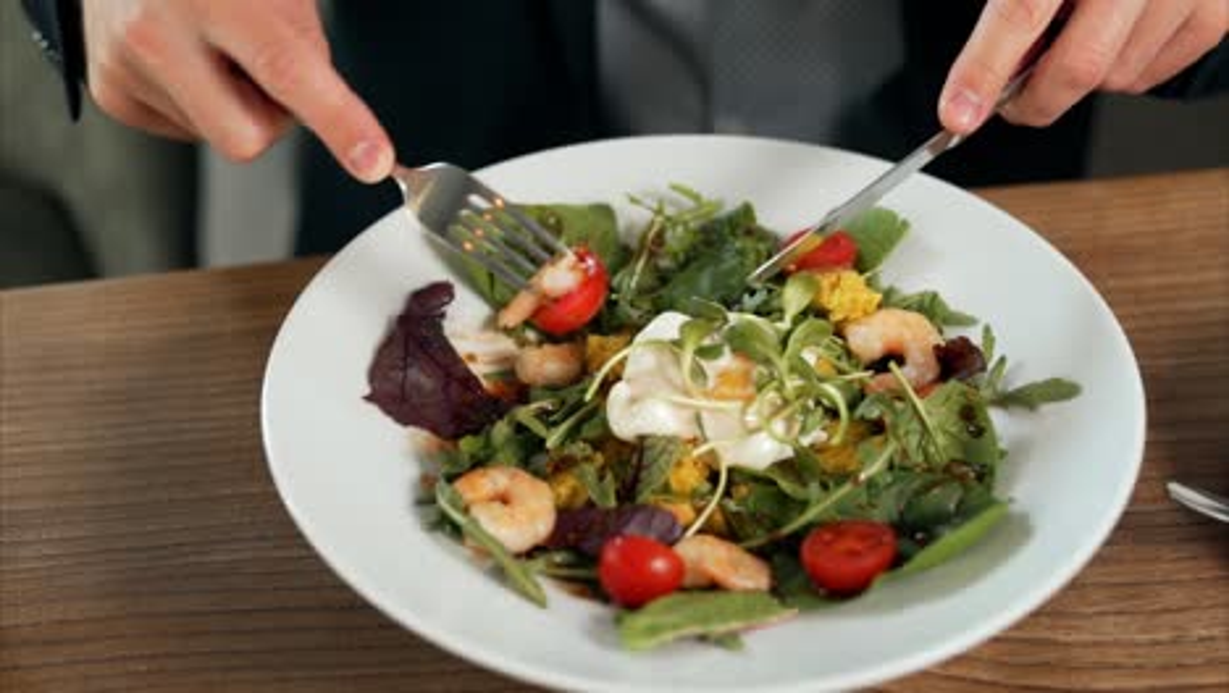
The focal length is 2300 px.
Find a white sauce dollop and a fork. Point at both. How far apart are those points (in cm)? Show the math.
White sauce dollop: pixel (681, 418), depth ≈ 72.7 cm
Fork: pixel (476, 221), depth ≈ 79.4 cm
Offset across the image ≈ 9.5 cm
Depth offset = 79.4 − 72.7 = 6.7 cm
Total distance = √(offset across the image² + depth offset²) = √(9.5² + 6.7²) = 11.6 cm
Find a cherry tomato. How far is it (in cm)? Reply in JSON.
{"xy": [846, 555], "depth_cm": 67.4}
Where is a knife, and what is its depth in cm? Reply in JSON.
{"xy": [873, 192], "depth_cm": 80.5}
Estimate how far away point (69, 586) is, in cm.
75.5
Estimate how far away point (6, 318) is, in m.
0.892
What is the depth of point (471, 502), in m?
0.699
